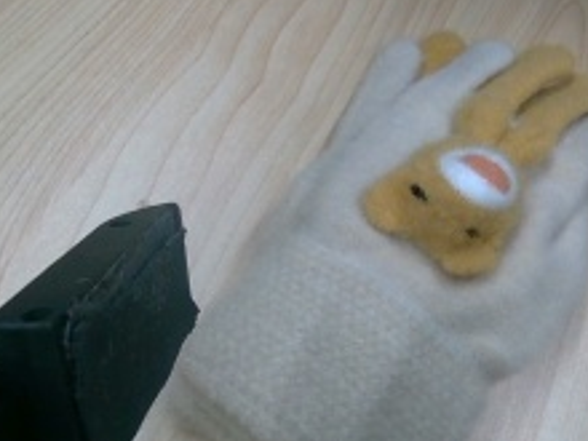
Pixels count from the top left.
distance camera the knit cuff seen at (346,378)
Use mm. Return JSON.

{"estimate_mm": 145}

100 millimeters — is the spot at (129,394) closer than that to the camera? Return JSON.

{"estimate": true}

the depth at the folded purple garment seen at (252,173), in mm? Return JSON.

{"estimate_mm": null}

